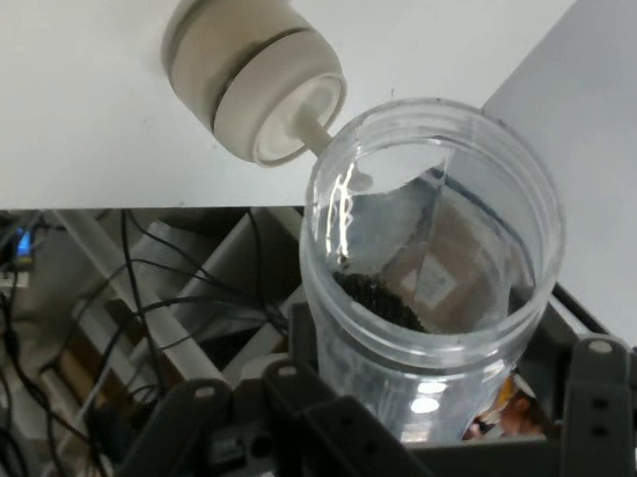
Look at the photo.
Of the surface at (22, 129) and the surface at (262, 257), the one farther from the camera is the surface at (262, 257).
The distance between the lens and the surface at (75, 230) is one hundred centimetres.
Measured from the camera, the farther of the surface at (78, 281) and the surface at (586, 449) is the surface at (78, 281).
